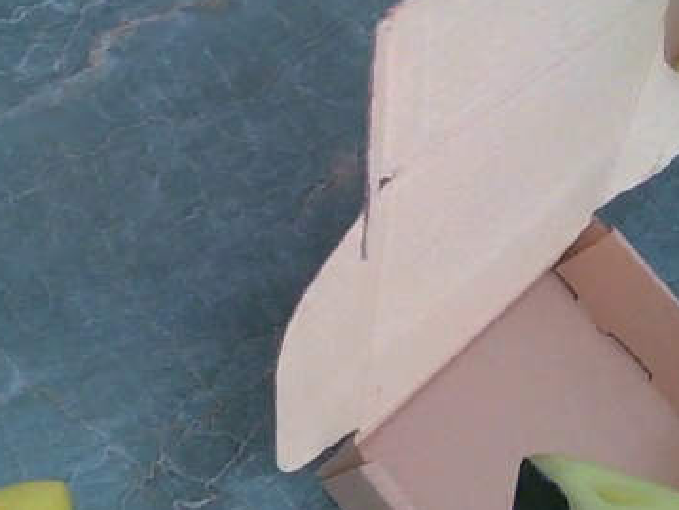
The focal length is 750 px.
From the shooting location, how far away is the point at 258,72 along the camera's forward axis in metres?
0.326

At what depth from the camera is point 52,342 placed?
0.810 feet

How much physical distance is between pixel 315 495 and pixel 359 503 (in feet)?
0.074

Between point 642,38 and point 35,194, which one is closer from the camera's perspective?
point 642,38

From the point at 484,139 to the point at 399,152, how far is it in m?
0.038

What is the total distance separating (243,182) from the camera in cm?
30.0

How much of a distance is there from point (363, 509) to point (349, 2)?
238mm

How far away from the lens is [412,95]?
150 millimetres

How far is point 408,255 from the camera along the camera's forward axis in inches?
7.37

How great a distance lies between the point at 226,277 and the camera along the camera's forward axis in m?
0.280

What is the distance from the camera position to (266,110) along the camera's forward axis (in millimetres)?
318

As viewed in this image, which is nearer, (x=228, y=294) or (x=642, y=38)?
(x=642, y=38)

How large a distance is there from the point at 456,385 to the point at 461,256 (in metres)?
0.094

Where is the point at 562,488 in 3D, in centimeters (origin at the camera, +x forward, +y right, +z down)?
(8.0, 2.3, 2.4)

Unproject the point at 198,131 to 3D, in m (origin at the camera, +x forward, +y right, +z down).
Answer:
(0.301, -0.058, -0.051)

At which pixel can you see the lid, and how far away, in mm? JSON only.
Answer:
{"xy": [518, 122], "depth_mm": 198}

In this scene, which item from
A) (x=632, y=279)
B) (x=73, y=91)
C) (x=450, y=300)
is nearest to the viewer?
(x=450, y=300)

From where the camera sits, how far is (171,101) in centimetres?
30.3
